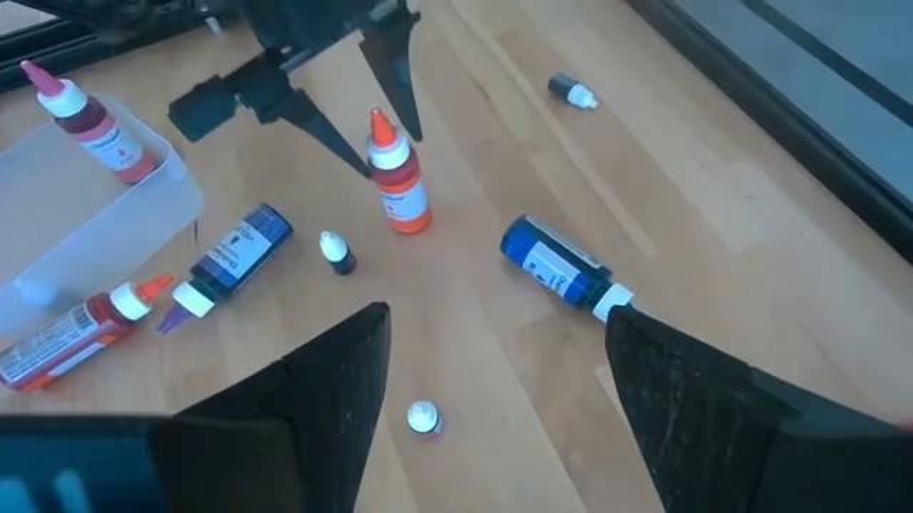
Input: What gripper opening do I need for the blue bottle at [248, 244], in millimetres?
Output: 34 mm
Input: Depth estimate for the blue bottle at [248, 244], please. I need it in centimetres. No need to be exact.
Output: 35 cm
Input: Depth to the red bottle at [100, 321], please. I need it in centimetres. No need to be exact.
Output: 33 cm
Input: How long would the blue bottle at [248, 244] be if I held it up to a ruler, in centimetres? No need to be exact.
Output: 12 cm
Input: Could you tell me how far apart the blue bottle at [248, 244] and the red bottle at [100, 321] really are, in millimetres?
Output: 115 mm
